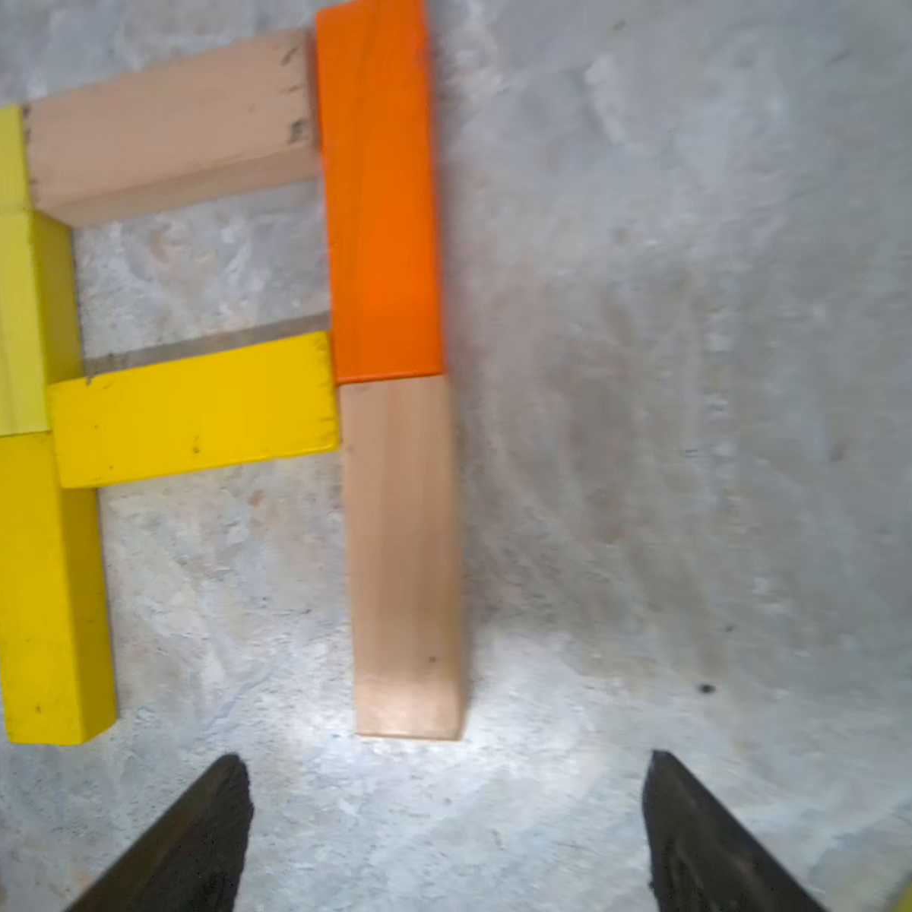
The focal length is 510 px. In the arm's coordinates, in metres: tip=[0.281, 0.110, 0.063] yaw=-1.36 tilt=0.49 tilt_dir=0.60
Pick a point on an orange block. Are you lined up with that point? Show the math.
Orange block: at (372, 42)
Going straight down, the gripper lands at: (479, 668)
Offset right in the picture ≈ -0.027 m
Offset up in the picture ≈ 0.156 m
Picture right, in the arm's axes = (cos(yaw), sin(yaw)) = (cos(-1.36), sin(-1.36)) = (0.209, -0.978)
Picture up, in the arm's axes = (-sin(yaw), cos(yaw)) = (0.978, 0.209)
Move = offset right × picture right + offset up × picture up = -0.027 × (0.209, -0.978) + 0.156 × (0.978, 0.209) = (0.147, 0.059) m
Target = tip + move = (0.281, 0.110) + (0.147, 0.059) = (0.428, 0.169) m
Distance to move = √(0.147² + 0.059²) = 0.158 m
Lined up (within 0.02 m)? 0.158 ≥ 0.02, so no
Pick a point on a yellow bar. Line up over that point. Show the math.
Yellow bar: at (235, 406)
Going straight down, the gripper lands at: (479, 668)
Offset right in the picture ≈ -0.069 m
Offset up in the picture ≈ 0.070 m
Picture right, in the arm's axes = (cos(yaw), sin(yaw)) = (cos(-1.36), sin(-1.36)) = (0.209, -0.978)
Picture up, in the arm's axes = (-sin(yaw), cos(yaw)) = (0.978, 0.209)
Move = offset right × picture right + offset up × picture up = -0.069 × (0.209, -0.978) + 0.070 × (0.978, 0.209) = (0.054, 0.082) m
Target = tip + move = (0.281, 0.110) + (0.054, 0.082) = (0.335, 0.192) m
Distance to move = √(0.054² + 0.082²) = 0.098 m
Lined up already (within 0.02 m)? 0.098 ≥ 0.02, so no
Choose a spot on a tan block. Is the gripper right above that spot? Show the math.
Tan block: at (199, 128)
Going straight down, the gripper lands at: (479, 668)
Offset right in the picture ≈ -0.077 m
Offset up in the picture ≈ 0.142 m
Picture right, in the arm's axes = (cos(yaw), sin(yaw)) = (cos(-1.36), sin(-1.36)) = (0.209, -0.978)
Picture up, in the arm's axes = (-sin(yaw), cos(yaw)) = (0.978, 0.209)
Move = offset right × picture right + offset up × picture up = -0.077 × (0.209, -0.978) + 0.142 × (0.978, 0.209) = (0.123, 0.105) m
Target = tip + move = (0.281, 0.110) + (0.123, 0.105) = (0.404, 0.215) m
Distance to move = √(0.123² + 0.105²) = 0.162 m
Lined up (within 0.02 m)? 0.162 ≥ 0.02, so no
